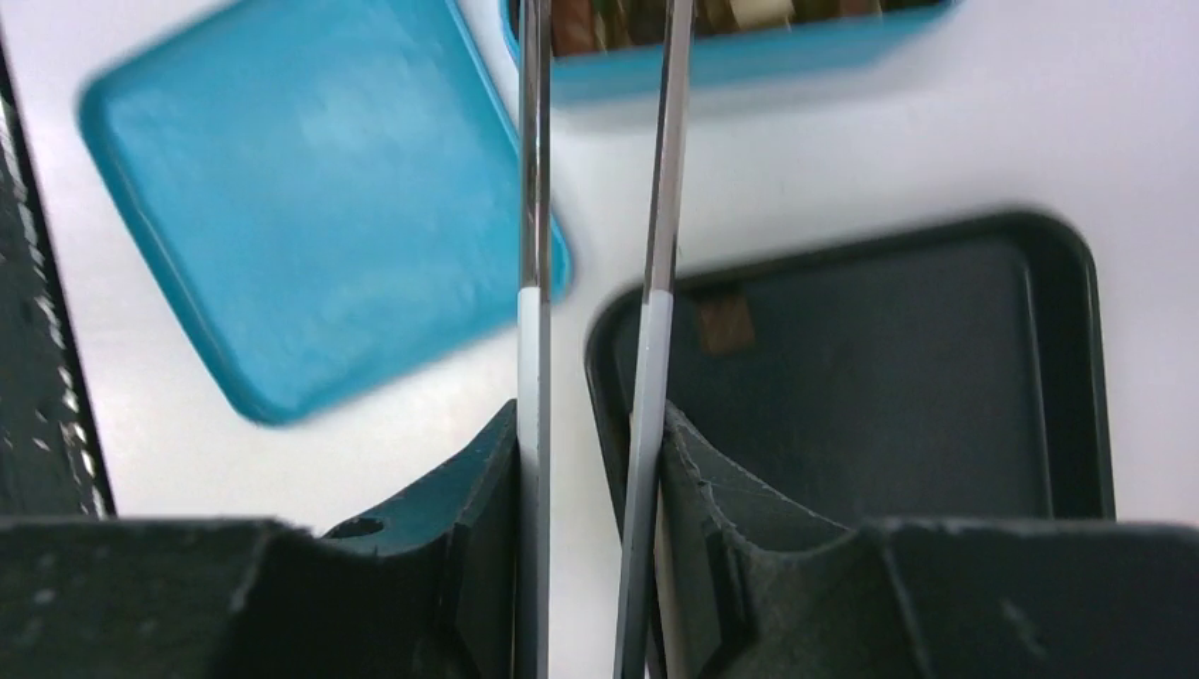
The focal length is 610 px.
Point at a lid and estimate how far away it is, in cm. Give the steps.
Position in the image: (301, 140)
Edge pixels: (153, 269), (498, 101)
Size in the image = √((498 - 153)² + (269 - 101)²) = 384 px
True size ≈ 18.9 cm
Depth = focal length × true size / size in the image = 610 × 18.9 / 384 = 30.0 cm
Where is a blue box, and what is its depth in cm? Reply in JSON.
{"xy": [843, 43], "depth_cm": 24.8}
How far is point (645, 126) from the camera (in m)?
0.29
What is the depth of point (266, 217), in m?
0.30
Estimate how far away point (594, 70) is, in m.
0.24
